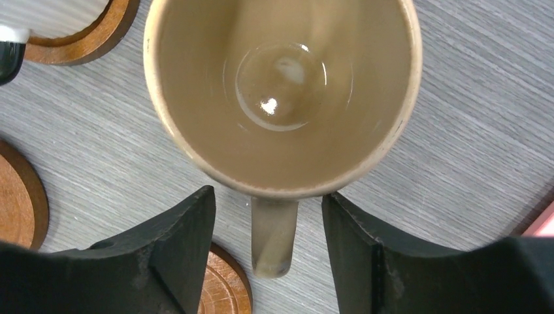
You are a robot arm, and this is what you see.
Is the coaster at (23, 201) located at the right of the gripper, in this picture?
no
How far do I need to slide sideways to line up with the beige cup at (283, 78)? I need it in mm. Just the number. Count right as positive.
9
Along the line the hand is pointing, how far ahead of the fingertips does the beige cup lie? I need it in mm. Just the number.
52
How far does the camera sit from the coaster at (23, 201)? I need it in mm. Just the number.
185
